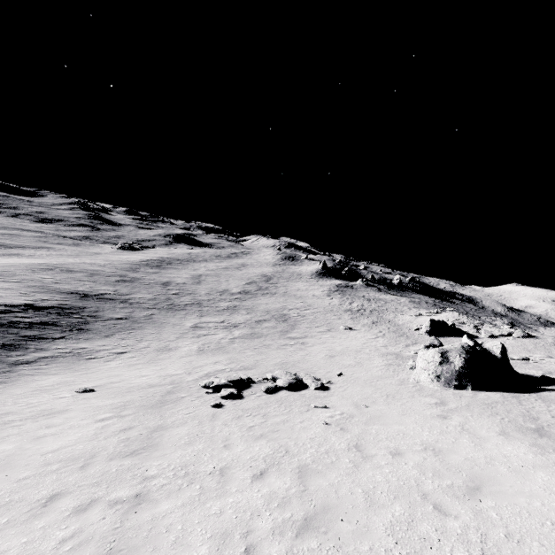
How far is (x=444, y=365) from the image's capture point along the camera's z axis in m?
15.4

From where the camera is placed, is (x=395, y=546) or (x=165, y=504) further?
(x=165, y=504)

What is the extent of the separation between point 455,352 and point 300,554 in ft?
46.9

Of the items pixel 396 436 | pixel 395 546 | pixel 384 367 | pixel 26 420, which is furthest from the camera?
pixel 384 367

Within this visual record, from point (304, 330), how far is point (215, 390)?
2355cm

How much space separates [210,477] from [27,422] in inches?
359

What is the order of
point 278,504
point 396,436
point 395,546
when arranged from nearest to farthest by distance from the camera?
point 395,546, point 278,504, point 396,436

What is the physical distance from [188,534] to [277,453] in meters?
3.52

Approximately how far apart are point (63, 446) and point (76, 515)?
4.18m

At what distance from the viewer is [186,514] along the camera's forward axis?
6.30 m

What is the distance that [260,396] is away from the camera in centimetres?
1415

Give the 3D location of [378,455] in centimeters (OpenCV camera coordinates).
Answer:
(303, 537, 846)

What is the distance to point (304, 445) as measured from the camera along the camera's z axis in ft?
30.2

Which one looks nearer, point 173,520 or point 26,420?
point 173,520

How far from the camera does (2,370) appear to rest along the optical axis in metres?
16.8

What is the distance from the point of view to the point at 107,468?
8.22 m

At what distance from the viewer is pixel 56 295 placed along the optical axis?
112ft

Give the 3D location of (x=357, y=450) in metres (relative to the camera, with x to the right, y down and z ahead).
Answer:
(2.48, 5.42, 8.76)

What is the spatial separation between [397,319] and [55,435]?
44.9 metres

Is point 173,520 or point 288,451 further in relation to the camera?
point 288,451

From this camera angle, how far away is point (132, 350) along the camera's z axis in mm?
23877

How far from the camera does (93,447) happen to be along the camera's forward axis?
9493 mm

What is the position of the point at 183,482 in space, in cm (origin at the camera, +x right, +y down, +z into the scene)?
(-249, 549, 747)
